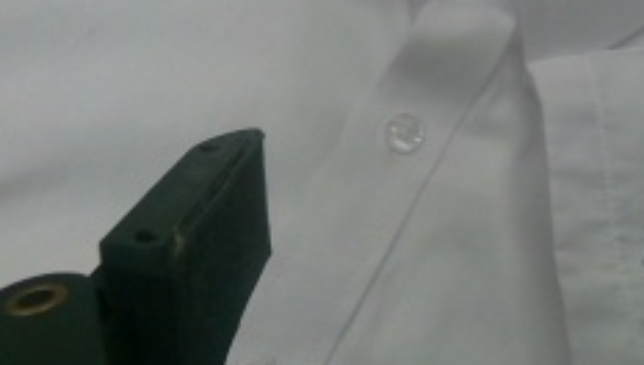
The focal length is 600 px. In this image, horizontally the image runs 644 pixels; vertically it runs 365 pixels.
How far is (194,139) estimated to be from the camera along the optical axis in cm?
17.7

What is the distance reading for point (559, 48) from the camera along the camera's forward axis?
0.558ft

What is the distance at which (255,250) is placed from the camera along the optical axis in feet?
0.324

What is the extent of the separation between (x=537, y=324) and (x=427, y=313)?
28 mm

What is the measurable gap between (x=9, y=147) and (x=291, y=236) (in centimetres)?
8.6

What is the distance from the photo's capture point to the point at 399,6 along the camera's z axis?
185mm

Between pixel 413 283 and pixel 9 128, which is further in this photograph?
pixel 9 128

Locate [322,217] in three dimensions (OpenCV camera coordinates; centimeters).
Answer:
(0.1, 0.9, 16.4)

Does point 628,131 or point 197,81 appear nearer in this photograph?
point 628,131

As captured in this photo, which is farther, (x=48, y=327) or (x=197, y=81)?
(x=197, y=81)

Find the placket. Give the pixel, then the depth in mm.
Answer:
(374, 203), 163 mm

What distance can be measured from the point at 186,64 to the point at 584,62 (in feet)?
0.396

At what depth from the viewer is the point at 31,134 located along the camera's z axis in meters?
0.184

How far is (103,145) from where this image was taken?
180 mm

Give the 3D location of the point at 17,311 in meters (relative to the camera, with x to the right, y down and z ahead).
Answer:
(-0.031, 0.013, 0.069)

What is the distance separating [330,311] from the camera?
6.11 inches

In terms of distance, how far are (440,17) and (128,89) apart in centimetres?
9.7

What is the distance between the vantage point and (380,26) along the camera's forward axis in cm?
18.3
